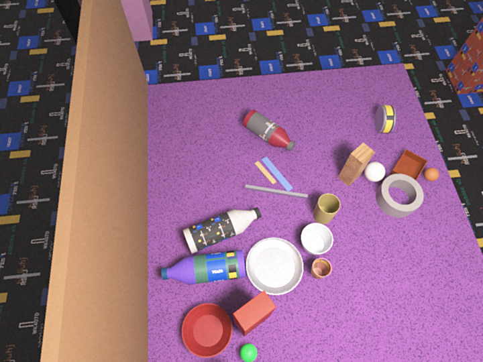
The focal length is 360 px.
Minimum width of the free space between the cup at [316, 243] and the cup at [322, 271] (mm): 13
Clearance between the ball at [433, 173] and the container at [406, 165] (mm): 7
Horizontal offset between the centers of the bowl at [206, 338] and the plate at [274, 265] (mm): 227
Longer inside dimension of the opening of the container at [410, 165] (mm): 84
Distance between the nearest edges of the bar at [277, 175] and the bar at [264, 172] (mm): 8
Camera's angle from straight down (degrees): 26
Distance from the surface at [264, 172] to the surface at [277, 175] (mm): 38
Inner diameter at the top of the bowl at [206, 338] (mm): 113
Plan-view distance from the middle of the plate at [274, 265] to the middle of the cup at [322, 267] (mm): 112
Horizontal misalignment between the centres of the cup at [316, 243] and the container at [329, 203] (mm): 90
